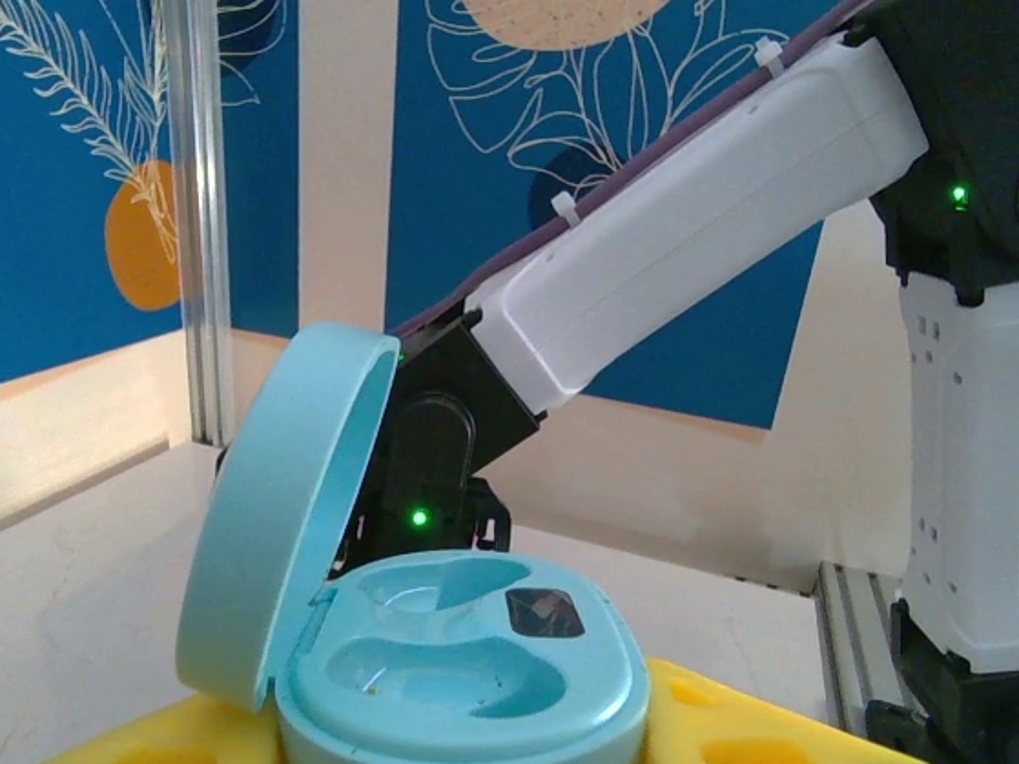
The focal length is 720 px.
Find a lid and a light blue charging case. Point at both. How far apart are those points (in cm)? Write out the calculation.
Lid: at (301, 447), depth: about 7.4 cm
Light blue charging case: at (460, 691), depth: about 7.7 cm
Gap across the image: about 3.1 cm
Depth gap = 7.7 - 7.4 = 0.3 cm
Total distance = sqrt(gap across the image^2 + depth gap^2) = sqrt(3.1^2 + 0.3^2) = 3.1 cm
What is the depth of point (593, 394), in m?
0.74
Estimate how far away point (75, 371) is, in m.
0.73
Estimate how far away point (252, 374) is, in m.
0.90
